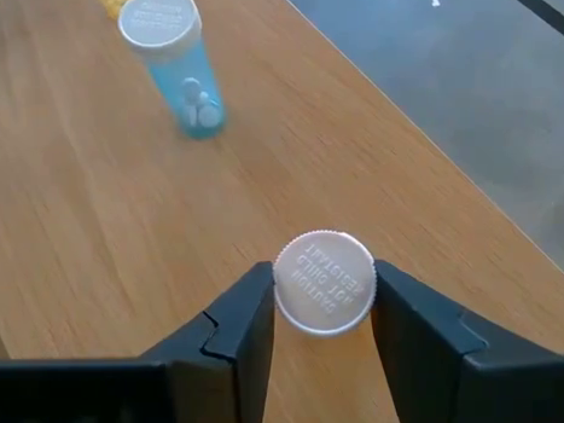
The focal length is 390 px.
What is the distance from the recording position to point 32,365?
0.035 meters

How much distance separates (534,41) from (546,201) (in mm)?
612

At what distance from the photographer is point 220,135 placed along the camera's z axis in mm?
181

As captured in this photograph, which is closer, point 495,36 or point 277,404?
point 277,404

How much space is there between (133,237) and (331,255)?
0.102 metres

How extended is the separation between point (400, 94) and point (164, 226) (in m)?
1.279

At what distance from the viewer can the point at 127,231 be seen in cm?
16.9

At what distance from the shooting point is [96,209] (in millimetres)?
173

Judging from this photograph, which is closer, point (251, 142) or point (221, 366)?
point (221, 366)

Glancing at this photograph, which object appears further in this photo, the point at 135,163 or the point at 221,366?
the point at 135,163

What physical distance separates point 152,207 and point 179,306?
0.045 m

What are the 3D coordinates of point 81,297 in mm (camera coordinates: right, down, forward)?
(-82, 35, 161)

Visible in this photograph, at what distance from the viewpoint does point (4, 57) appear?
20.3 centimetres

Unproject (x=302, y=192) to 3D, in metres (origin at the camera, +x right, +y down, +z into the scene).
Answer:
(0.009, -0.008, 0.170)

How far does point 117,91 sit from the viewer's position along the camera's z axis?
0.192m

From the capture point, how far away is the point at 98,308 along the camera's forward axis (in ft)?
0.521

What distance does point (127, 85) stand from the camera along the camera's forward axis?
0.193 m

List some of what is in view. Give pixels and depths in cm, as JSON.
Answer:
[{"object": "blue bottle", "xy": [182, 67], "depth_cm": 13.9}, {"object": "white-capped bottle", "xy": [324, 283], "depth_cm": 9.8}]
